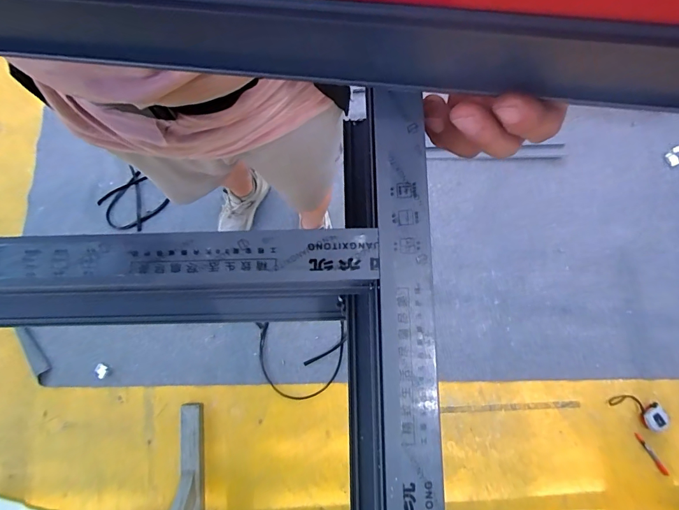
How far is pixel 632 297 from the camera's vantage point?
1.266 meters

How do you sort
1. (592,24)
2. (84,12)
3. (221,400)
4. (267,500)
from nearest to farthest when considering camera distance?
1. (592,24)
2. (84,12)
3. (267,500)
4. (221,400)

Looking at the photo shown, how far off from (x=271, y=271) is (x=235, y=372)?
1143 mm

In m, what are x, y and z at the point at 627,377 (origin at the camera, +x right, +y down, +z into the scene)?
(0.882, 0.376, 1.201)

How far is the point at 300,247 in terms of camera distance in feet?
0.654

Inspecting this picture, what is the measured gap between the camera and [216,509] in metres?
1.108

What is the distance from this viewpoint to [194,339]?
4.097ft

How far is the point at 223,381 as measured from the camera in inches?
48.54

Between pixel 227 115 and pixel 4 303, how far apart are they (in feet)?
0.810

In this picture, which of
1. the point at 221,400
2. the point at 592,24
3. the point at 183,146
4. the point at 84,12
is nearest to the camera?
the point at 592,24

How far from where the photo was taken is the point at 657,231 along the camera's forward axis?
1329 millimetres

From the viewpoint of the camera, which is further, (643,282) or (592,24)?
(643,282)

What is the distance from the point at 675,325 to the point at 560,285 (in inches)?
15.08

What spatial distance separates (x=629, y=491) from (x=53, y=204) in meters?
1.984

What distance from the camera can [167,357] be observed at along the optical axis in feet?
4.073

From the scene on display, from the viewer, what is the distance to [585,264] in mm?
1273

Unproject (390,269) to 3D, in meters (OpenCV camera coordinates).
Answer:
(0.025, 0.008, 0.196)

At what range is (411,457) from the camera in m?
0.179

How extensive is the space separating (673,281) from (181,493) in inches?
63.89

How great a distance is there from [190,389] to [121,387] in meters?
0.213

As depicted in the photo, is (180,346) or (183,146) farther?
(180,346)

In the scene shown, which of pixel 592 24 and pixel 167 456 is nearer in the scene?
pixel 592 24

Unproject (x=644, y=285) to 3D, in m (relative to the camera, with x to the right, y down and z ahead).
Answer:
(0.986, 0.100, 1.276)
